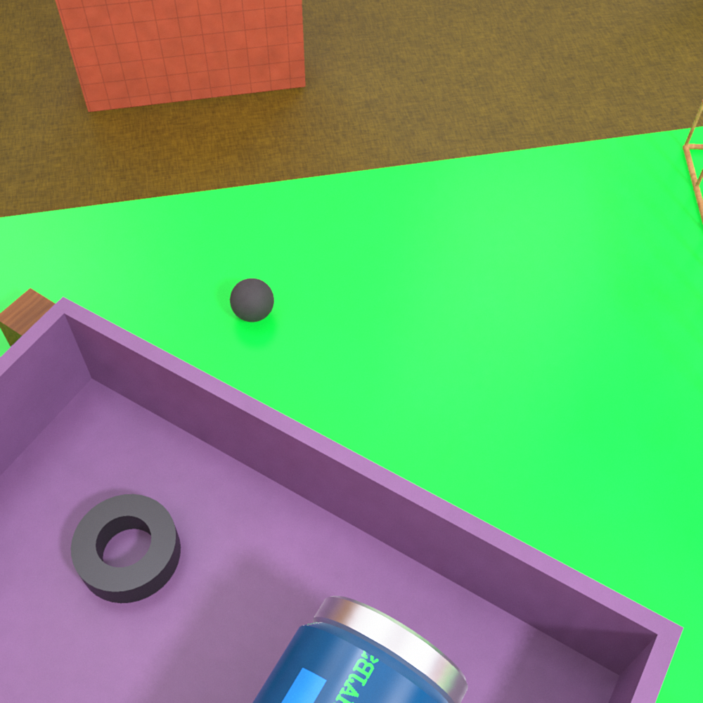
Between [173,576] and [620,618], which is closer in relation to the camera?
[620,618]

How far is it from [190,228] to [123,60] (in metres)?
1.448

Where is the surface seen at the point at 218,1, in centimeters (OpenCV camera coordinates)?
(-28.8, -76.1, 188.5)

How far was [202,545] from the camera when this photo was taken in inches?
20.55

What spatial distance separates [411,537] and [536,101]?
179.0cm

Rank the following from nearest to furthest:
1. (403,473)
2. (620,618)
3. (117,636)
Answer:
1. (620,618)
2. (117,636)
3. (403,473)

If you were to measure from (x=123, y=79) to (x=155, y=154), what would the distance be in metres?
0.196

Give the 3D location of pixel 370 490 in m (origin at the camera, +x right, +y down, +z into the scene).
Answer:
(0.010, 0.077, 0.480)

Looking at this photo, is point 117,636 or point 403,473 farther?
point 403,473

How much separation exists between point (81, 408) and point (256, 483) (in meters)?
0.132

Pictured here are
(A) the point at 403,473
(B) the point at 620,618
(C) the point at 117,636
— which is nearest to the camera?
(B) the point at 620,618

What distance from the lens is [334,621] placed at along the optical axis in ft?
1.311

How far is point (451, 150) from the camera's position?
1.983 meters

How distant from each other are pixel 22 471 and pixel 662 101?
76.31 inches

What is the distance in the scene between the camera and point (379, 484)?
46.7 centimetres

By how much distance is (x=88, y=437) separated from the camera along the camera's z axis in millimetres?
565

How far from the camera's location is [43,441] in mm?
563

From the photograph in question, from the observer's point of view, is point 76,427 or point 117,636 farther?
point 76,427

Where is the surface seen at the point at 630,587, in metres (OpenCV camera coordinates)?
(0.165, 0.139, 0.512)

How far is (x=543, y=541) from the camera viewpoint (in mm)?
528

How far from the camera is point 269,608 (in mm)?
500

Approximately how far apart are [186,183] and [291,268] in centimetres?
133.5

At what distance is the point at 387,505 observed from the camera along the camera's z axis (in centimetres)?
48.2
